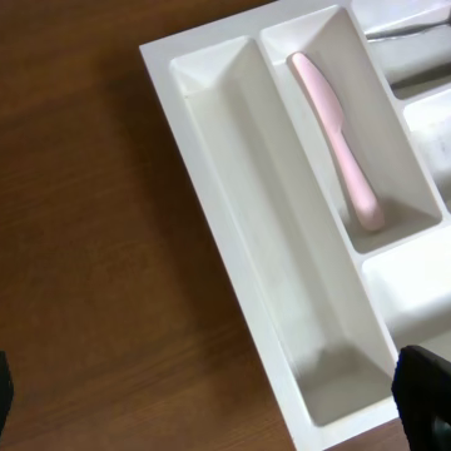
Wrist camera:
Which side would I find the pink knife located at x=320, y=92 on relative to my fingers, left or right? I'm going with right.
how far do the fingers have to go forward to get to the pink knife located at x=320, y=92 The pink knife located at x=320, y=92: 31.6 centimetres.
